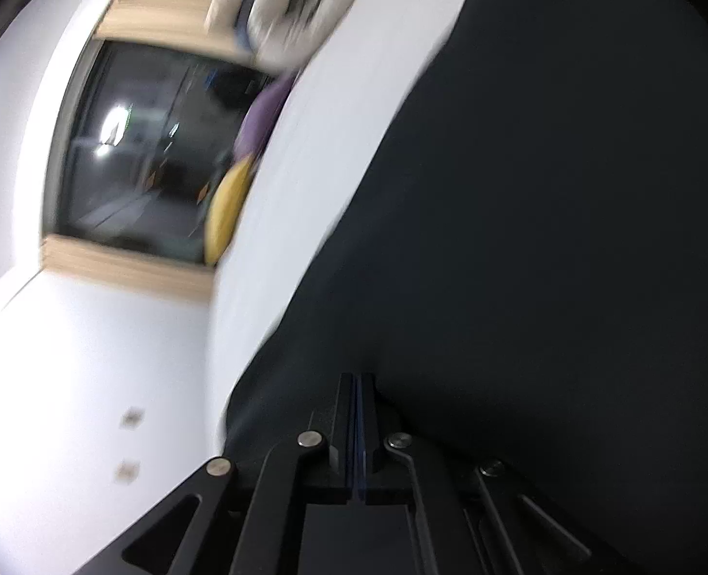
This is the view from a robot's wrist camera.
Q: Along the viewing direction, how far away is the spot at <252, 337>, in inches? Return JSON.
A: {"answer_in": 14.7}
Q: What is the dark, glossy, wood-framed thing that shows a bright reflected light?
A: A window
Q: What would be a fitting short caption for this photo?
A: Robot gripper over a large black cloth
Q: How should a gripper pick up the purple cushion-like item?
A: Pinch a good fold of its soft material and lift it gently.
